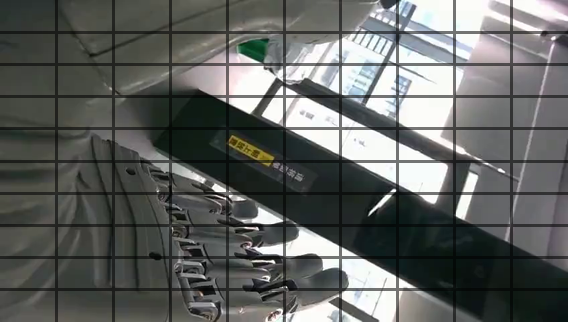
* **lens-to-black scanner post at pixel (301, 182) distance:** 519 mm
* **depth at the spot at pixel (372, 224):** 502 mm
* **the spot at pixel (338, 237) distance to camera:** 493 mm
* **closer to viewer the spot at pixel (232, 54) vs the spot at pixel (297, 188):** the spot at pixel (297, 188)
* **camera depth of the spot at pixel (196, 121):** 546 mm
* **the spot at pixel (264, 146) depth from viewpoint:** 535 mm
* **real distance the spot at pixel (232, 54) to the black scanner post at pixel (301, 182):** 381 mm
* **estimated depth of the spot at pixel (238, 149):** 531 mm
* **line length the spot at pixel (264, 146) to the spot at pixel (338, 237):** 207 mm
